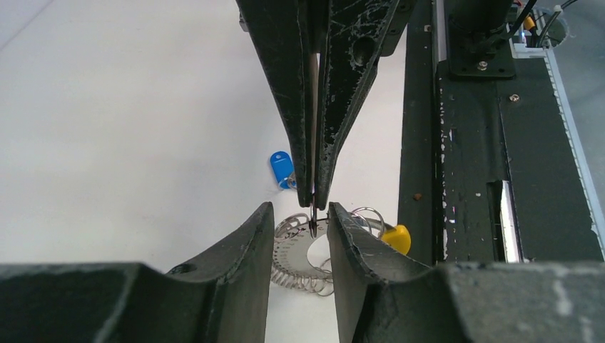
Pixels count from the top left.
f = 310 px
Tell me how far into the scene the point at (244, 140) sits, measured from the camera.
a. 362 mm b. 223 mm c. 589 mm d. 959 mm
a.
Estimate the camera's range to the point at (184, 140).
a. 1471 mm b. 743 mm c. 376 mm
c.
Out of the point at (394, 96) and the point at (107, 259), which one is the farther away?
a. the point at (107, 259) b. the point at (394, 96)
b.
Which sits in front relative to the camera, the point at (442, 175) or the point at (80, 128)?
a. the point at (80, 128) b. the point at (442, 175)
b.
